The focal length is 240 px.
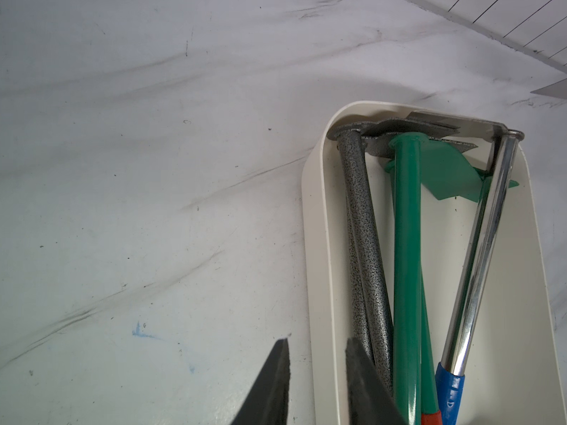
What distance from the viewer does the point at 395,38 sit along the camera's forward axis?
1.031ft

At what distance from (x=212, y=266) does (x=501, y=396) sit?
0.38 meters

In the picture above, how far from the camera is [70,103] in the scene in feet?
0.71

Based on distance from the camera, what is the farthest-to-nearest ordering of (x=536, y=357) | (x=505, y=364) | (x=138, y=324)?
(x=505, y=364) > (x=536, y=357) > (x=138, y=324)

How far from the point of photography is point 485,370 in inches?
11.32

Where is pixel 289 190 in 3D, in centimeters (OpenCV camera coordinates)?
(0.8, -2.1, 25.2)

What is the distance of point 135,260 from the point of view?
0.21 m

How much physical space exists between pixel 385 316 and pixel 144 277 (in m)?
0.21

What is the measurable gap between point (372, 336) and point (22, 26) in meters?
0.38

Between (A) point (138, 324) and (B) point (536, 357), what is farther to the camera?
(B) point (536, 357)

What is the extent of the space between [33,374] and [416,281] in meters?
0.30

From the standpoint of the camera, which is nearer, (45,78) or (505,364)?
(45,78)

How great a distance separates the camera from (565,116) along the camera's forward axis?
39.5 centimetres

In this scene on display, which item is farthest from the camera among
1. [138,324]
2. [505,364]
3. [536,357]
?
[505,364]

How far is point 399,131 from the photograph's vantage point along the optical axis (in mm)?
212

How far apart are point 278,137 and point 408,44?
239 millimetres

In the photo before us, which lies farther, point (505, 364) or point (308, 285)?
point (505, 364)

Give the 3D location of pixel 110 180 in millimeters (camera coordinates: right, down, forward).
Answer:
(-143, -25, 216)

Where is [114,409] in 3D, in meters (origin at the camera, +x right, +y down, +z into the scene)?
(-0.129, 0.142, 0.199)

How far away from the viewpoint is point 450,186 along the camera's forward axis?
0.26 metres

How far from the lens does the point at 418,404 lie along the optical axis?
180mm

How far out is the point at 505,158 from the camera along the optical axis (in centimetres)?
21.8

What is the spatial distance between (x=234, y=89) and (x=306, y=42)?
0.11 metres
